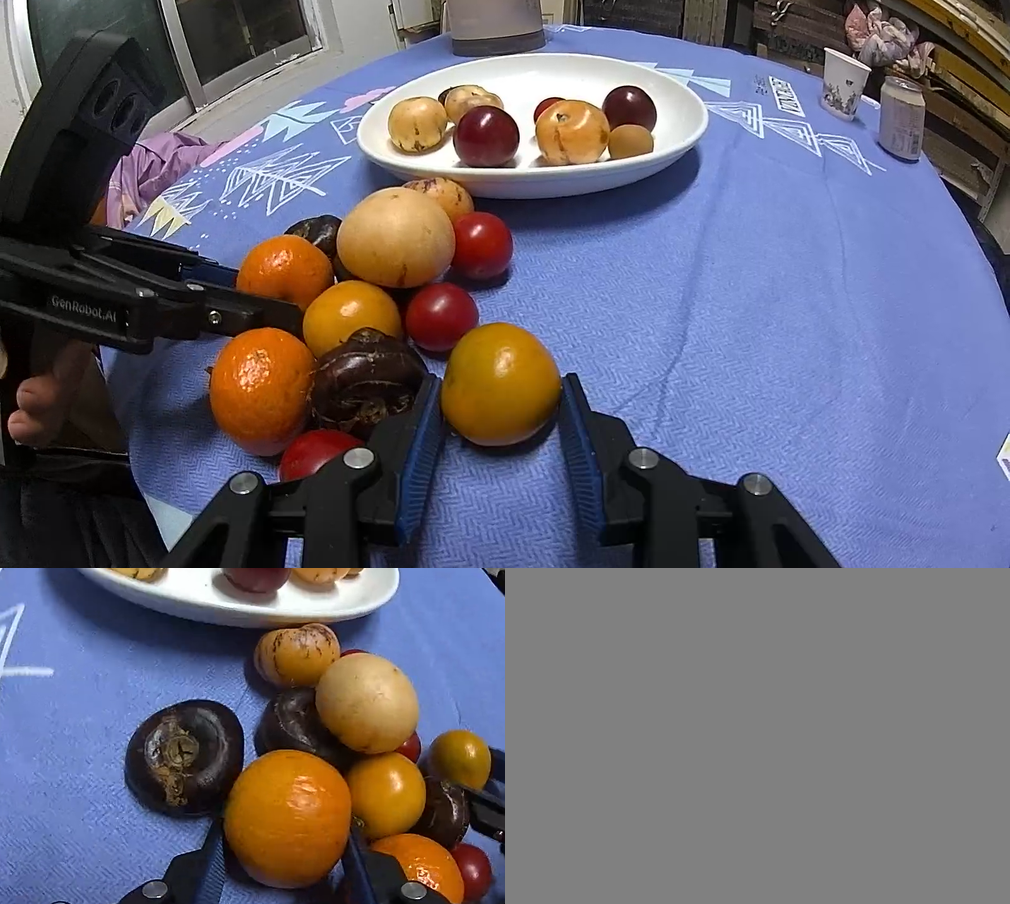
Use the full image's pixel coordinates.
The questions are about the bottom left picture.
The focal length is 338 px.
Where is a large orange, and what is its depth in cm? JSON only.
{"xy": [286, 818], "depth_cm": 9.7}
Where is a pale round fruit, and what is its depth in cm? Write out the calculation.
Position in the image: (364, 702)
Edges: (328, 665), (407, 741)
Apparent size = √((407 − 328)² + (741 − 665)²) = 110 px
Physical size ≈ 4.3 cm
Distance = focal length × physical size ÷ apparent size = 338 × 4.3 ÷ 110 = 13.2 cm
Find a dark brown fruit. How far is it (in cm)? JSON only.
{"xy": [184, 758], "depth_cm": 11.5}
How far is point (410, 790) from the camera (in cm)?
12.8
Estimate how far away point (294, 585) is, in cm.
20.6
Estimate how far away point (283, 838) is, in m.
0.096
